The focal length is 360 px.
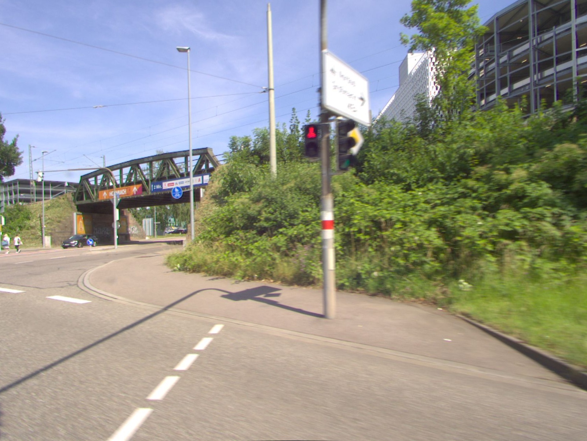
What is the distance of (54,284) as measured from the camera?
34.6 ft

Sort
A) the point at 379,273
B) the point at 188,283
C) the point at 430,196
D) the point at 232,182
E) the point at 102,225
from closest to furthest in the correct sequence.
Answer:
the point at 379,273 < the point at 188,283 < the point at 430,196 < the point at 232,182 < the point at 102,225

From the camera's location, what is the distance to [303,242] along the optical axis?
10.2 metres

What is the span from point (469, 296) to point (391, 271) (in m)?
1.99

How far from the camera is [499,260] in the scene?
7.18m

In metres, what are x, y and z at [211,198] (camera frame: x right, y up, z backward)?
(-5.39, 1.36, -23.51)

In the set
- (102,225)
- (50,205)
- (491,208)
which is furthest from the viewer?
(102,225)

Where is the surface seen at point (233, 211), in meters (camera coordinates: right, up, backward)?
(-2.17, 0.33, -13.07)

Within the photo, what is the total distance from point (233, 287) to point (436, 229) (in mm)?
5051

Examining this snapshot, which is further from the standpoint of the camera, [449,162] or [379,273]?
[449,162]

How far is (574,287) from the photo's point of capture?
6360 mm

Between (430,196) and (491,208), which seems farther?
(430,196)

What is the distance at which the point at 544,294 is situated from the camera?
5668 millimetres

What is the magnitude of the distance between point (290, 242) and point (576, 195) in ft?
23.2

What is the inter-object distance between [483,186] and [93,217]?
51536 mm

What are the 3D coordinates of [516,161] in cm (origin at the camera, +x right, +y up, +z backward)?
(550, 141, -895)

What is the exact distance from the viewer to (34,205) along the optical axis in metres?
51.2

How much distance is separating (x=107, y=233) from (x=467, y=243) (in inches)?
2193

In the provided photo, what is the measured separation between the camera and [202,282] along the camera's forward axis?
9.99 m

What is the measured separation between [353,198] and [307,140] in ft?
19.0

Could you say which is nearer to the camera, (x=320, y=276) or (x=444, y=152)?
(x=320, y=276)

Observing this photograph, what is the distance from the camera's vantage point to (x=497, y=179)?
8.54 m

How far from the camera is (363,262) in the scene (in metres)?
8.65
